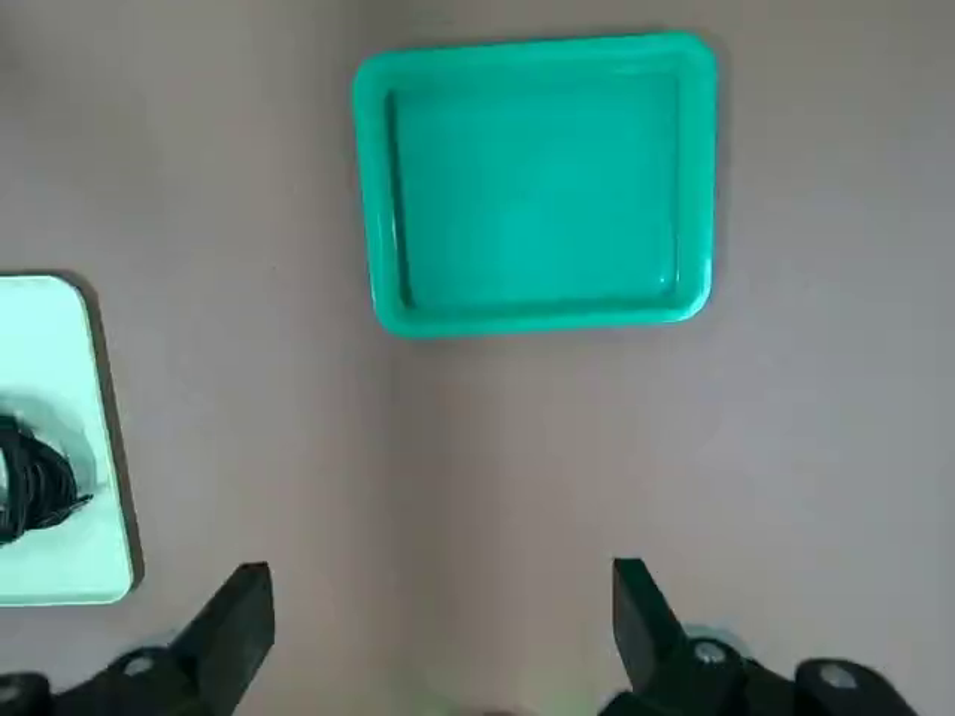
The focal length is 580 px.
What's the green tray's width, in inches? A rough figure will do. Digits only.
=> 13
